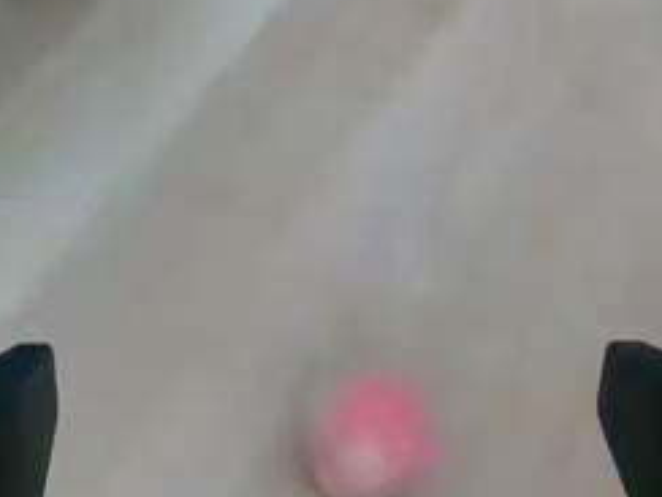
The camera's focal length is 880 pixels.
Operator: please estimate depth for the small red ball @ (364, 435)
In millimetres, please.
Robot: Its depth is about 212 mm.
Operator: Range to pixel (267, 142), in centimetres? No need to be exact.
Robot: About 27 cm from the camera.
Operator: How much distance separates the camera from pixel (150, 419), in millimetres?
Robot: Depth: 225 mm.
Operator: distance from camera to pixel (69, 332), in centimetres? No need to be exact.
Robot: About 23 cm from the camera.
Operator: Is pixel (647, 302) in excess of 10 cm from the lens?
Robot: Yes
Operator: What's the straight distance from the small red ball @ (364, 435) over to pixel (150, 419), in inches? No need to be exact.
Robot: That's roughly 2 in.
